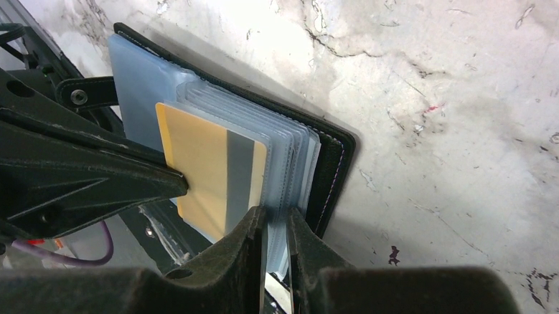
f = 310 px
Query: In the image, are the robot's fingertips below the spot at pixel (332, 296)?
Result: No.
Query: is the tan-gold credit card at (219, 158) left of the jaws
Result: Yes.
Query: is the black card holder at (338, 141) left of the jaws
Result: No.
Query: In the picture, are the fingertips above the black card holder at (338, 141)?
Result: No.
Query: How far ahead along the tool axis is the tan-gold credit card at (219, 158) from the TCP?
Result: 1.3 cm.
